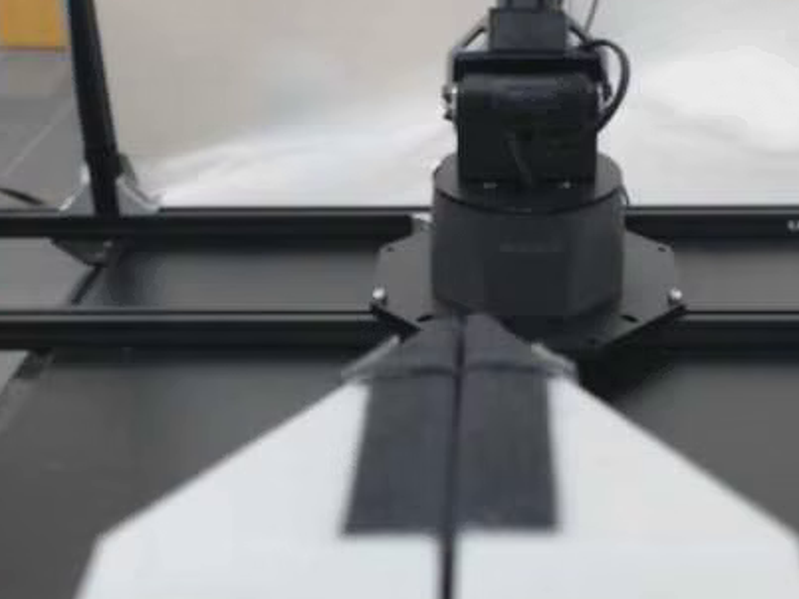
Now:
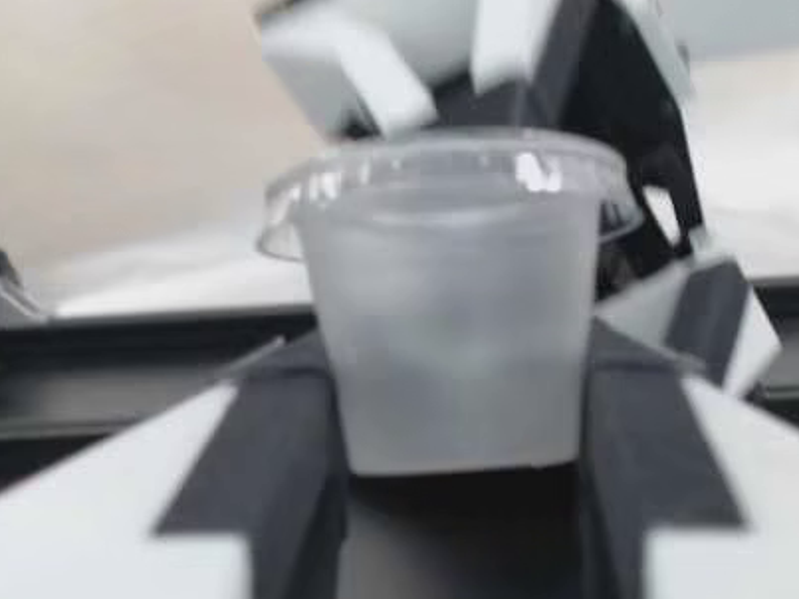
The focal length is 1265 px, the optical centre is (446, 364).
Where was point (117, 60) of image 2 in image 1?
[213, 3]
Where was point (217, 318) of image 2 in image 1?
[292, 214]
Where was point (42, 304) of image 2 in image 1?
[152, 194]
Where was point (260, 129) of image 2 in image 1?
[324, 60]
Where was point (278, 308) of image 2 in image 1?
[339, 208]
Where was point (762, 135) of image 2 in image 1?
[718, 74]
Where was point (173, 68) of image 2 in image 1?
[257, 10]
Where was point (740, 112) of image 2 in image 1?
[702, 54]
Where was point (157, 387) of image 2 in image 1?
[254, 273]
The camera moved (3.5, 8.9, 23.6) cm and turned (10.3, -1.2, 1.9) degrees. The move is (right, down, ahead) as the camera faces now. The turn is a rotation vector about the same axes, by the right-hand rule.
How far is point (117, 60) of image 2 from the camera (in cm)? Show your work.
In image 1: (213, 3)
Lens distortion: small
Without the rotation = (213, 3) rotated by (-10.3, 1.2, -1.9) degrees = (240, 247)
Disparity in y = 247 − 60 = 187 px
Pixels from centre = 247 − 364 = -117 px
Depth = (focal length × move down − pixels from centre × move ahead) / disparity = (1265 × 8.9 − (-117) × 23.6) / 187 = (11258.5 − (-2761.2)) / 187 = 14019.7 / 187 = 75.0 cm
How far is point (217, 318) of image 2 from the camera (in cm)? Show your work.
In image 1: (292, 214)
Lens distortion: small
Without the rotation = (292, 214) rotated by (-10.3, 1.2, -1.9) degrees = (318, 447)
Disparity in y = 447 − 318 = 129 px
Pixels from centre = 447 − 364 = 83 px
Depth = (focal length × move down − pixels from centre × move ahead) / disparity = (1265 × 8.9 − 83 × 23.6) / 129 = (11258.5 − 1958.8) / 129 = 9299.7 / 129 = 72.1 cm
